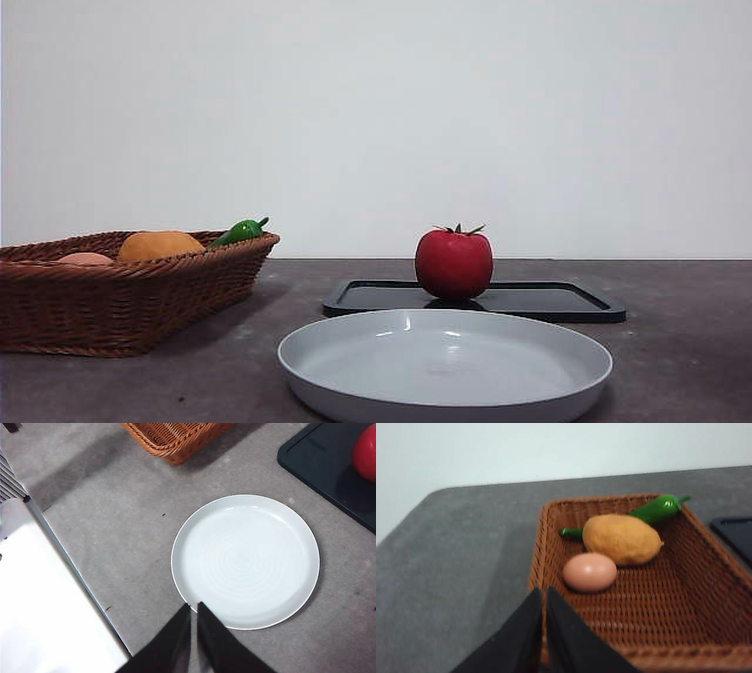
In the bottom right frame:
What width must the gripper clear to close on the pale egg @ (590, 571)? Answer: Width-wise, the pale egg @ (590, 571) comes in at 2.3 in.
How far is the orange round fruit @ (622, 538) away from the pale egg @ (590, 571)? Answer: Measured in 3D, the distance from the orange round fruit @ (622, 538) to the pale egg @ (590, 571) is 2.3 in.
Which is at a greater distance from the camera, the green pepper @ (655, 508) or the pale egg @ (590, 571)? Answer: Between the green pepper @ (655, 508) and the pale egg @ (590, 571), the object deeper in the scene is the green pepper.
